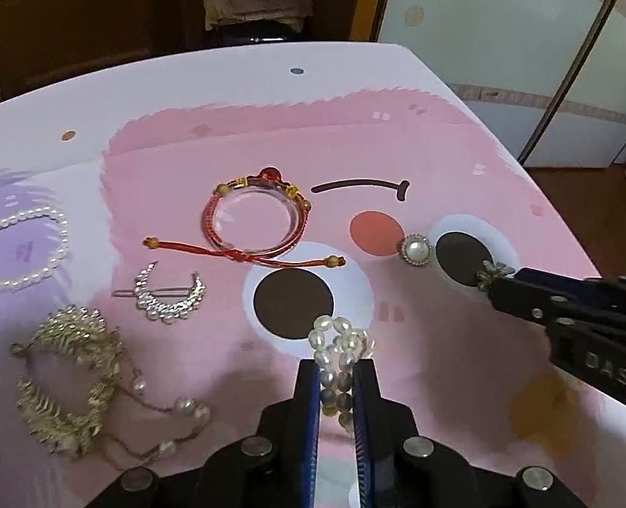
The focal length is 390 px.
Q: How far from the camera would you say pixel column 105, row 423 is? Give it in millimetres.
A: 149 millimetres.
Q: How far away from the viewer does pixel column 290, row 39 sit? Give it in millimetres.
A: 984 millimetres.
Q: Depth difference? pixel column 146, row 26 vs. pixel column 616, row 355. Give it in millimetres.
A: 1055 millimetres.
